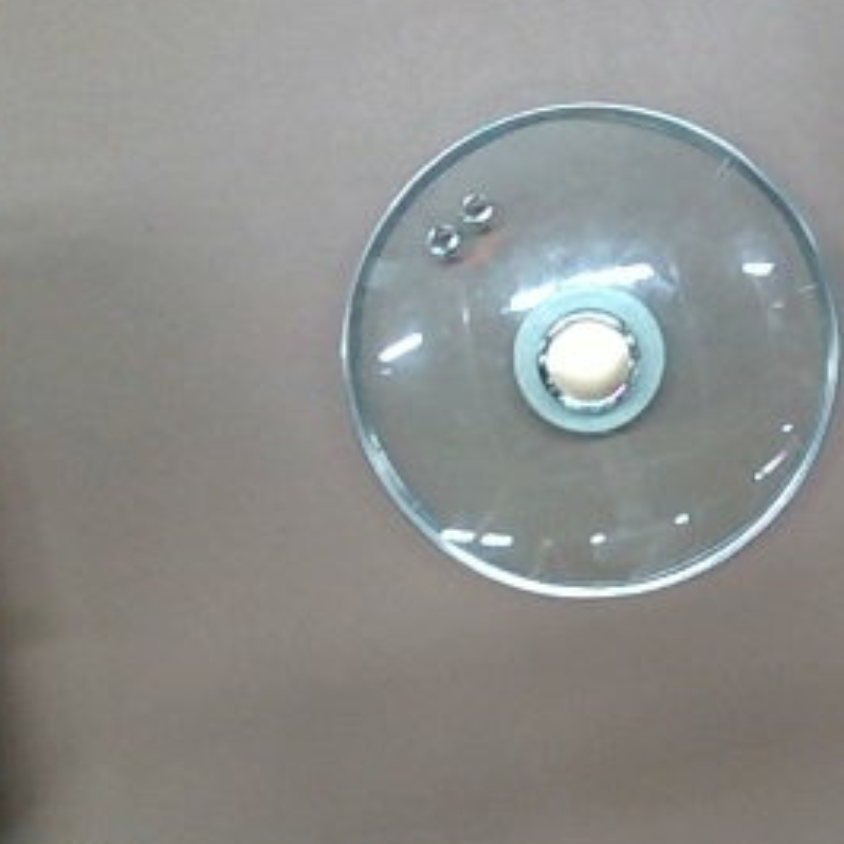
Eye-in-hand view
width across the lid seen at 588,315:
239 mm
